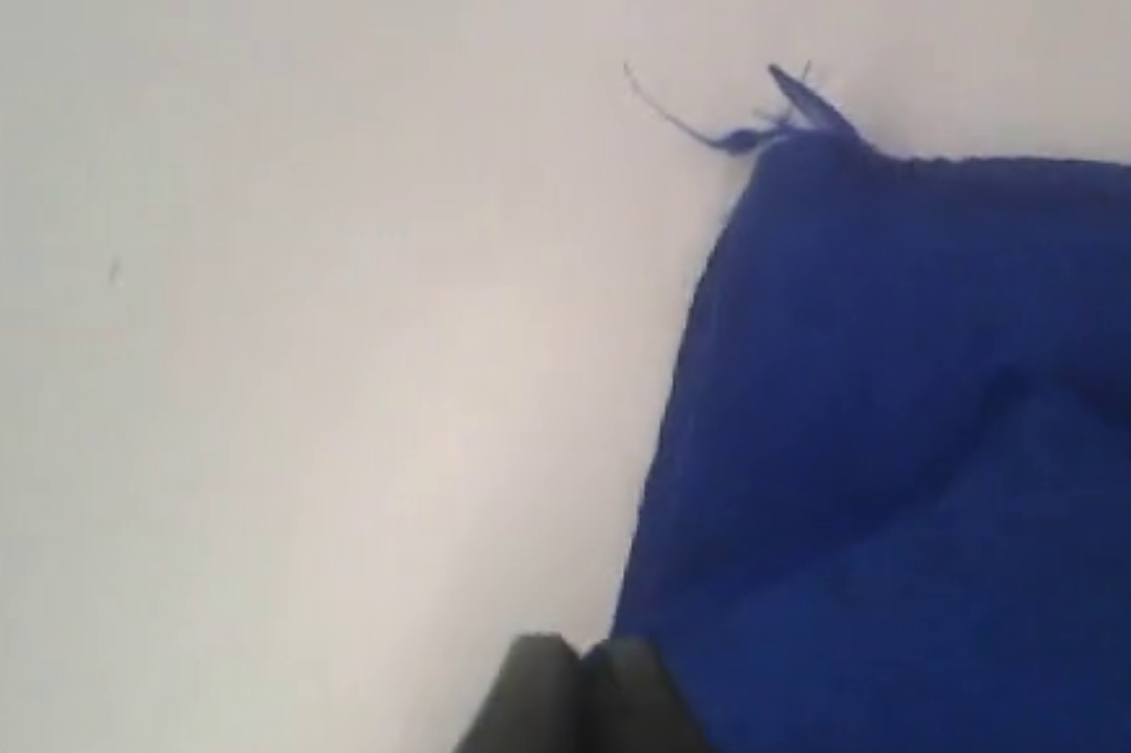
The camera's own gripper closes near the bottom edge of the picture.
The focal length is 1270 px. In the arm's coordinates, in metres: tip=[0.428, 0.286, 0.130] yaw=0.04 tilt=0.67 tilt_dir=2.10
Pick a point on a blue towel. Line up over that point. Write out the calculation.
Blue towel: at (1015, 575)
Going straight down, the gripper lands at: (779, 721)
Gap right in the image ≈ 0.039 m
Gap up in the image ≈ 0.024 m
Image right, in the arm's axes = (cos(yaw), sin(yaw)) = (cos(0.04), sin(0.04)) = (0.999, 0.040)
Image up, in the arm's axes = (-sin(yaw), cos(yaw)) = (-0.040, 0.999)
Move = gap right * image right + gap up * image up = 0.039 * (0.999, 0.040) + 0.024 * (-0.040, 0.999) = (0.038, 0.026) m
Goal = tip + move = (0.428, 0.286) + (0.038, 0.026) = (0.466, 0.312) m
Distance to move = sqrt(0.038^2 + 0.026^2) = 0.046 m
Lined up to begin with (within 0.02 m)? 0.046 >= 0.02, so no
